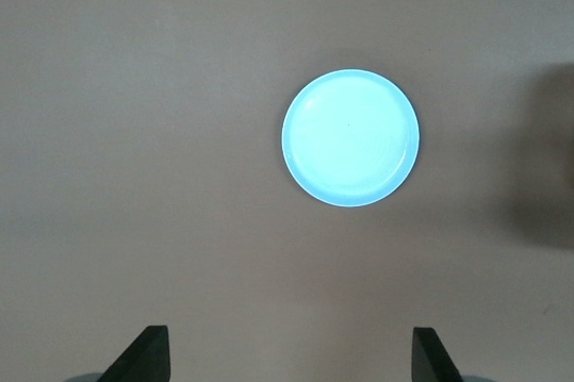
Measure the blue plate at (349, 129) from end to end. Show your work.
Actual size ≈ 18.5 cm
Opposite edges: (282, 137), (419, 137)
Size in the image = 419 - 282 = 137 px
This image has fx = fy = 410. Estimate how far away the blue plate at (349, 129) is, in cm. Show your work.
Depth = focal length * actual size / size in the image = 410 * 18.5 / 137 = 55.4 cm
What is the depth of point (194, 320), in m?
0.654
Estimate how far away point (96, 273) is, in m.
0.645
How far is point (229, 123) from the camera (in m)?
0.582
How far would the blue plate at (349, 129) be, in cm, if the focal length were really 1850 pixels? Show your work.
Depth = focal length * actual size / size in the image = 1850 * 18.5 / 137 = 249.8 cm
